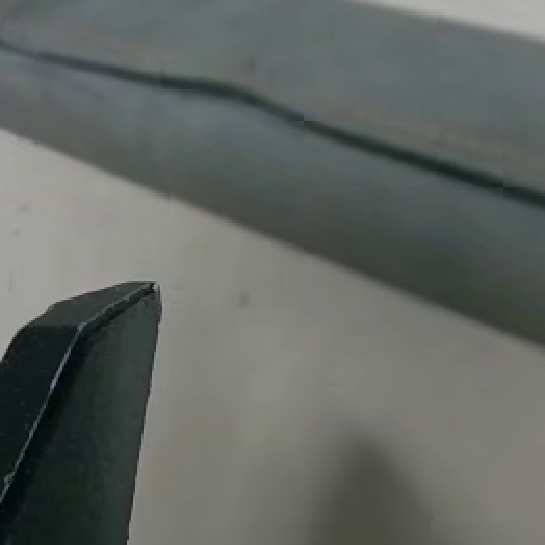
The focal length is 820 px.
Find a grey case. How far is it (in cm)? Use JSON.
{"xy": [485, 169], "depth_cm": 12.5}
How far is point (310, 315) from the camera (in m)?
0.148
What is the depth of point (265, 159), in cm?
14.9
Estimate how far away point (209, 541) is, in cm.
11.8
